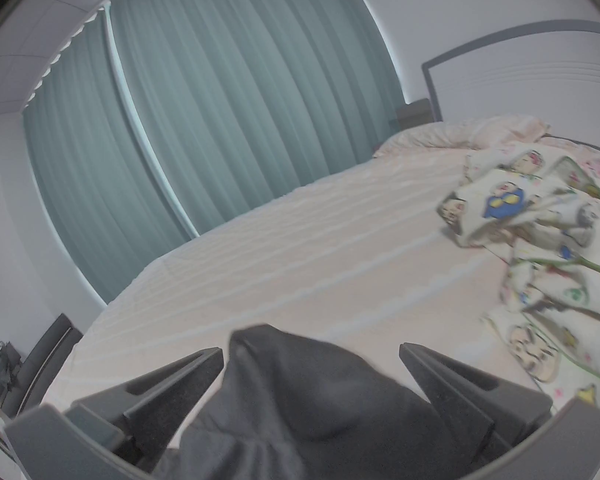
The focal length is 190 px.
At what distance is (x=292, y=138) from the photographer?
46.17 inches

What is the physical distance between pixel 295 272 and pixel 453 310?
8.49 inches

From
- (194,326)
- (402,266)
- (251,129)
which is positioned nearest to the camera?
(402,266)

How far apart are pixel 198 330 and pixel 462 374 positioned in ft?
1.031

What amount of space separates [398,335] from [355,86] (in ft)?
4.943

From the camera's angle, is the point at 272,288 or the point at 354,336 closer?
the point at 354,336

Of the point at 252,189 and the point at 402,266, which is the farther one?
the point at 252,189

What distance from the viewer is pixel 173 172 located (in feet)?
3.825

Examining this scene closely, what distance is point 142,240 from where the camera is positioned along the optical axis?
1.323 metres

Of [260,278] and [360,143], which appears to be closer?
[260,278]

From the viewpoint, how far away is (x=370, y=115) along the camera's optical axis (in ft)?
3.899

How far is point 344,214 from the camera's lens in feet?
1.368

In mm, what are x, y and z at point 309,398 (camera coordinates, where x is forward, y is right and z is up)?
(105, 6, -106)

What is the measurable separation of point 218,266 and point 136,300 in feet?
1.316

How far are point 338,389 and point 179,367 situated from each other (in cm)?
9.8

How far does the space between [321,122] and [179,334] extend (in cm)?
132.5

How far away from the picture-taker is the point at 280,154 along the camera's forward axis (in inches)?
47.50

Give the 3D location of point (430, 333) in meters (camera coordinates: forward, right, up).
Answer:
(0.126, 0.107, -0.075)

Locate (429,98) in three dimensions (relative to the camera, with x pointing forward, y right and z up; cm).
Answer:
(85.1, 75.7, 85.5)

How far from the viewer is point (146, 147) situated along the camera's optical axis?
1.061 m

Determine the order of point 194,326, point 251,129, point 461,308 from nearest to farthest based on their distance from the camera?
point 461,308
point 194,326
point 251,129

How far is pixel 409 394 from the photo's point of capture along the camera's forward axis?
0.089m

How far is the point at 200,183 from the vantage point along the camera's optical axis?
1222 millimetres
